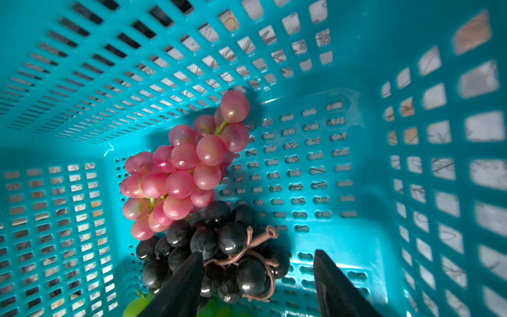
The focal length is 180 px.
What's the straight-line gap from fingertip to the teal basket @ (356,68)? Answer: My estimate: 11.7cm.
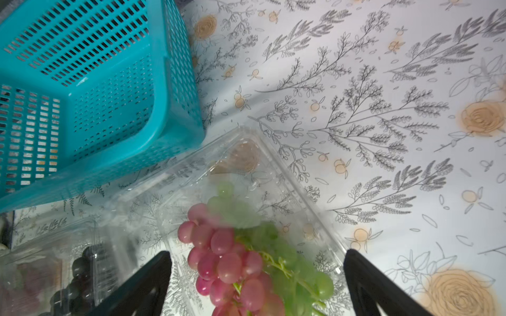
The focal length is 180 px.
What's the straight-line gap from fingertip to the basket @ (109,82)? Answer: My estimate: 39.1cm.
